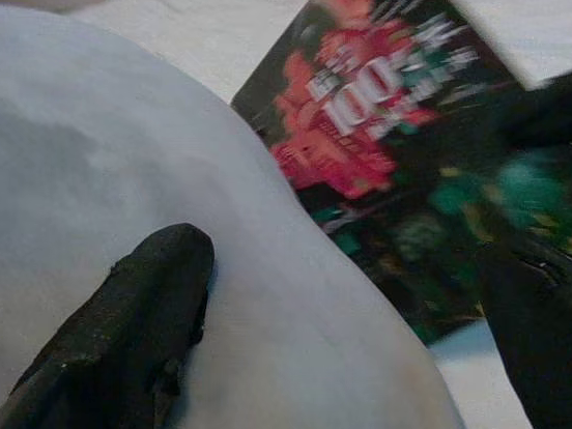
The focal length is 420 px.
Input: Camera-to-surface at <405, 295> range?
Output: About 24.2 cm from the camera.
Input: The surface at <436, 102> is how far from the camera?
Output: The surface at <436, 102> sits about 21.5 cm away.
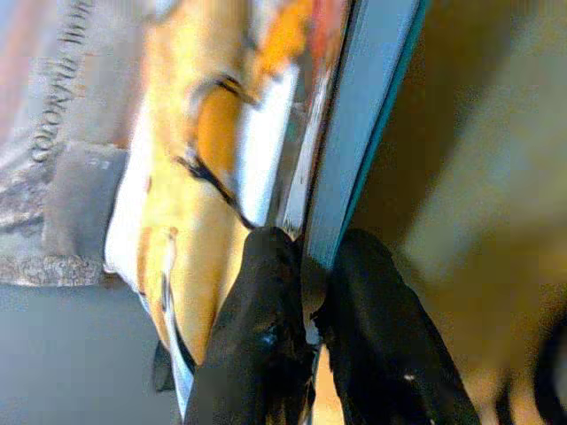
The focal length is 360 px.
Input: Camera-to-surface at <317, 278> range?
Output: About 8.1 cm from the camera.
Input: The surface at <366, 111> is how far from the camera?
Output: The surface at <366, 111> sits about 6.8 cm away.
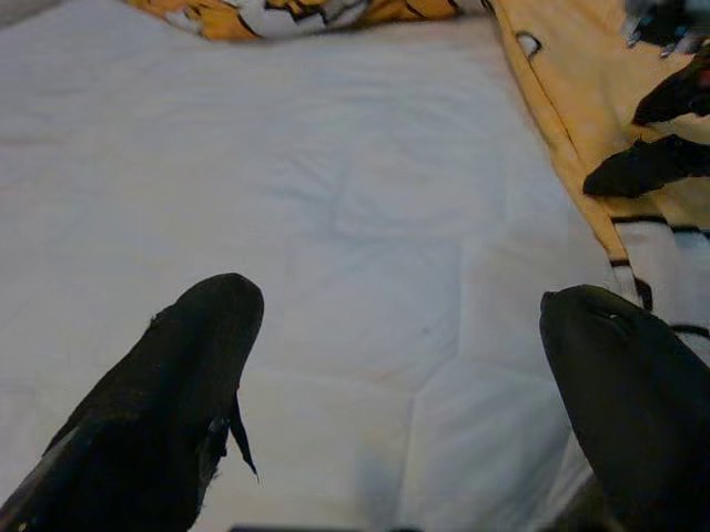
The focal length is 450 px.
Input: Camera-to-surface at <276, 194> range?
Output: About 36.0 cm from the camera.
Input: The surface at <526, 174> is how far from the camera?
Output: The surface at <526, 174> sits about 32.2 cm away.
